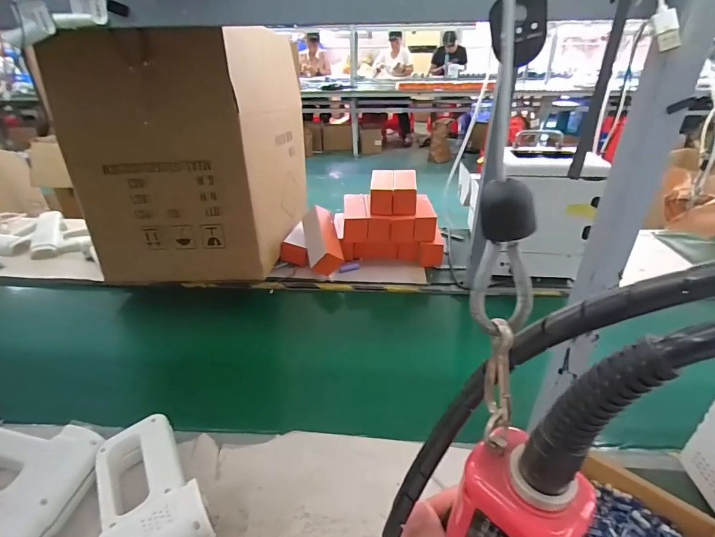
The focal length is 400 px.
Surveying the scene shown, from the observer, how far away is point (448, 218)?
143.8 centimetres

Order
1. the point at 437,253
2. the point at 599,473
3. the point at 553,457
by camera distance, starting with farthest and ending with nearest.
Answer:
the point at 437,253 → the point at 599,473 → the point at 553,457

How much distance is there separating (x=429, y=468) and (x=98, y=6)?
433 millimetres

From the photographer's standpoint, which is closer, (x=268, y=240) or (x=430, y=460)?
(x=430, y=460)

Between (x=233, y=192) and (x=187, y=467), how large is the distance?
52.7cm

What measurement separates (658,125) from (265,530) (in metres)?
0.582

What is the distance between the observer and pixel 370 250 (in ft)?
3.355

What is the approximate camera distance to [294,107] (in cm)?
123.6

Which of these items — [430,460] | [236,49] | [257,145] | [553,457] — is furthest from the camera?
[257,145]

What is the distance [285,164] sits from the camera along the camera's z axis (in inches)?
43.07

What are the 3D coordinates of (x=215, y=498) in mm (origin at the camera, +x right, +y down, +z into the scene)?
(-181, 294, 508)

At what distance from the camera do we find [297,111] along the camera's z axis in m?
1.272

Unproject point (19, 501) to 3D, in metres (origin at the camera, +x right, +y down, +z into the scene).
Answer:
(-0.379, 0.261, 0.447)

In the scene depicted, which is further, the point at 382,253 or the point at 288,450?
the point at 382,253

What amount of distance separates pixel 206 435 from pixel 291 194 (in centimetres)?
74.4

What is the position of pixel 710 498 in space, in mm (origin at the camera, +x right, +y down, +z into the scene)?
(430, 279, 485)

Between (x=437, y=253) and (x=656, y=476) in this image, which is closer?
(x=656, y=476)

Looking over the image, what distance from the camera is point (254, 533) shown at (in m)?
0.478

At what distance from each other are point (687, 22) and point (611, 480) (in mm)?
490

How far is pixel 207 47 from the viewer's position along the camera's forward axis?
87.7 cm

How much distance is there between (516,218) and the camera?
10.8cm

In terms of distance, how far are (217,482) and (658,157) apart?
0.609 metres

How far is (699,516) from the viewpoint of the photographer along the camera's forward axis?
1.421ft
